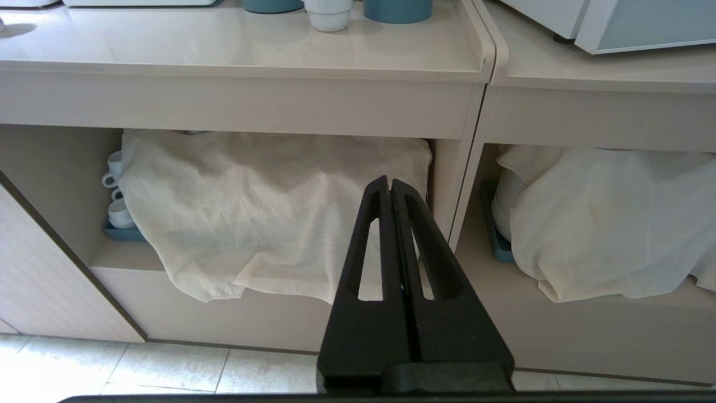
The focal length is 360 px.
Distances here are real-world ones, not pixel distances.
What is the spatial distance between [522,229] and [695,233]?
31.8 cm

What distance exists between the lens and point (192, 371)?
1048mm

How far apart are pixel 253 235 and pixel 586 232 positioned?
0.698 meters

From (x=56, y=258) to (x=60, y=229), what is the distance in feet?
0.276

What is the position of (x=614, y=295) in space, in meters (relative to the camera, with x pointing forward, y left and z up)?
(0.775, -0.547, -0.195)

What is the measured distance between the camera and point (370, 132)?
0.523m

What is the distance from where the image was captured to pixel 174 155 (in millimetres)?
814

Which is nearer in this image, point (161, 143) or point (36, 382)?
point (161, 143)

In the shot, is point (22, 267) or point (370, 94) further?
point (22, 267)

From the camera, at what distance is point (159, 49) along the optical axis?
510 mm

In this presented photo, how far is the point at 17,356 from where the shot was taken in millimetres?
1093

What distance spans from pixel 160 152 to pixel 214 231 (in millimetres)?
215

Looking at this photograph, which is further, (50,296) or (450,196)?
(50,296)

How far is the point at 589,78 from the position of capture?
1.440 feet

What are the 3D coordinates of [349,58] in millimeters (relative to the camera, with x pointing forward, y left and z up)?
(480, 13, 194)

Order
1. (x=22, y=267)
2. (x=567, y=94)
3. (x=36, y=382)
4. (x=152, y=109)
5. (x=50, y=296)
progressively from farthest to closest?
(x=36, y=382) → (x=50, y=296) → (x=22, y=267) → (x=152, y=109) → (x=567, y=94)

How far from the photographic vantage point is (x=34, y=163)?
700 millimetres

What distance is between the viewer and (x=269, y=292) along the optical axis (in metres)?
0.803

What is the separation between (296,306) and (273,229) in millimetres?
211

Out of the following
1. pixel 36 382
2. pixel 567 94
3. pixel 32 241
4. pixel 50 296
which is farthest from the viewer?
pixel 36 382

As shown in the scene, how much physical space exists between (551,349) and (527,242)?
1.205 feet

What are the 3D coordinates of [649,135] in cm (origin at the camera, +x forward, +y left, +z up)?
(48.8, -39.2, 9.3)

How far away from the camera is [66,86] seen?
19.94 inches
